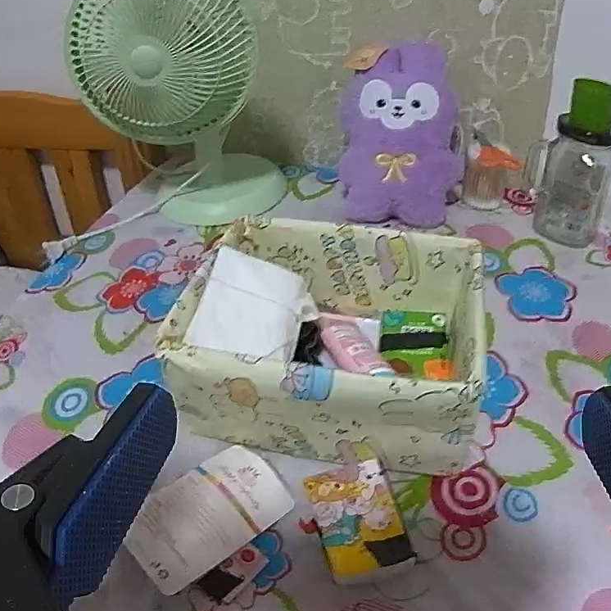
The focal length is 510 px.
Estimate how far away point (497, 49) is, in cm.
59.5
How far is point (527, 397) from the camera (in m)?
0.38
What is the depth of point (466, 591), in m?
0.25
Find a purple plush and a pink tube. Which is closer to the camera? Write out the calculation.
Purple plush: at (394, 144), depth: about 56.0 cm
Pink tube: at (352, 341), depth: about 35.8 cm
Comparison: 35.8 < 56.0
Answer: pink tube
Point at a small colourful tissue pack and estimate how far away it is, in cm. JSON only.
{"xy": [361, 522], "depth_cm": 26.8}
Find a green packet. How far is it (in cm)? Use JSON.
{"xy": [414, 330], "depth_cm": 39.2}
